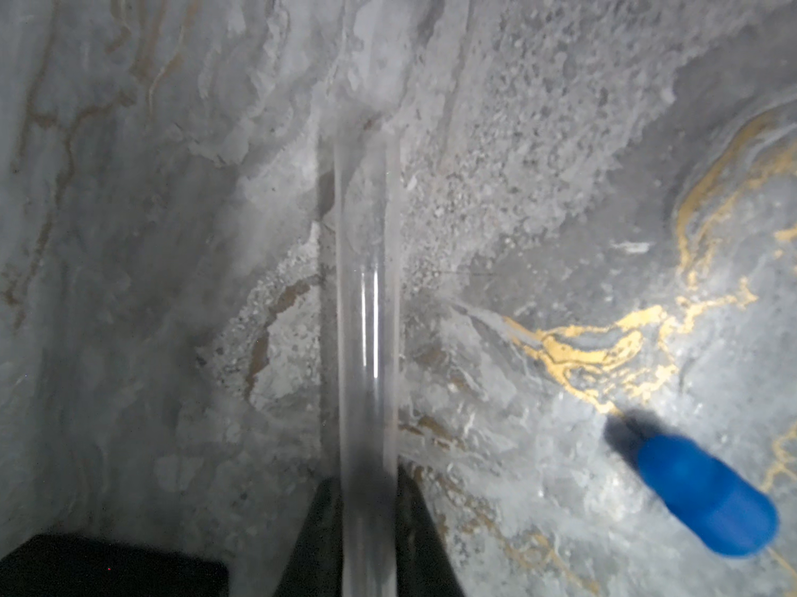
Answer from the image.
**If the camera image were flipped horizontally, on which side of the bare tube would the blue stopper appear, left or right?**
left

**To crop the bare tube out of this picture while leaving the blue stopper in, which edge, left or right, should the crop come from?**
left

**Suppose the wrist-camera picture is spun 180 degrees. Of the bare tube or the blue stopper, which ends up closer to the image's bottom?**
the bare tube

